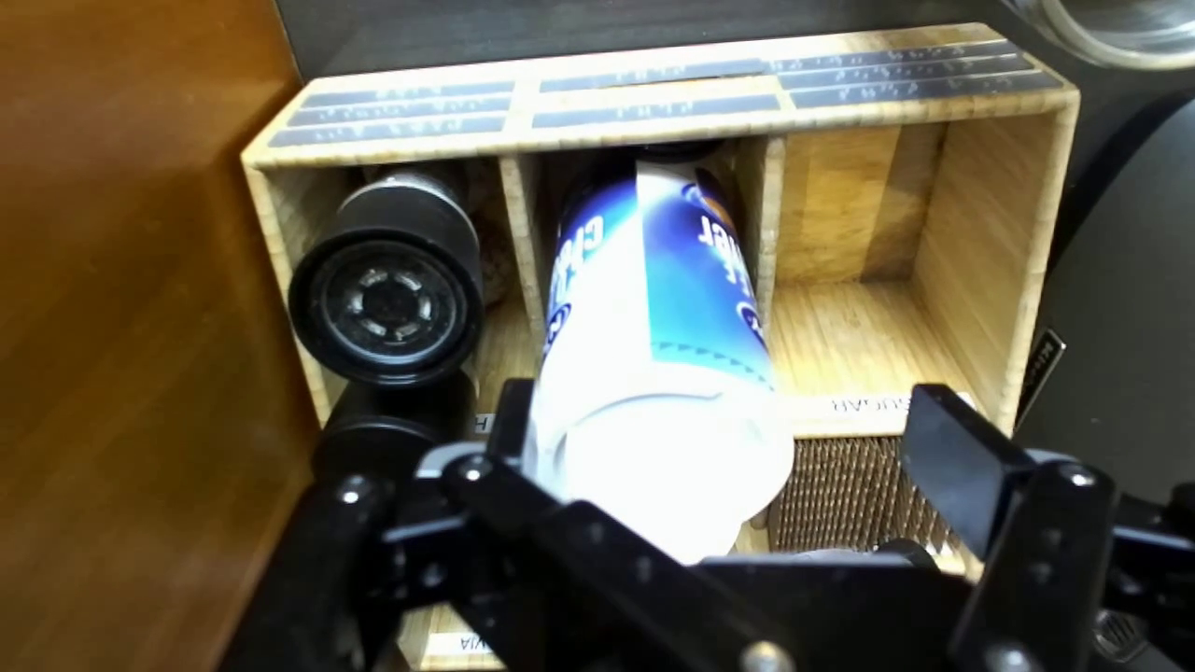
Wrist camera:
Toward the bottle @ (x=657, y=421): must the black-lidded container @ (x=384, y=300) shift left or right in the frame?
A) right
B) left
A
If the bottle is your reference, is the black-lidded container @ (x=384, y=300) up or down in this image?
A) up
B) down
A
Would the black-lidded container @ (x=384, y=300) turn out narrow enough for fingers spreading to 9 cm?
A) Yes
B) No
A
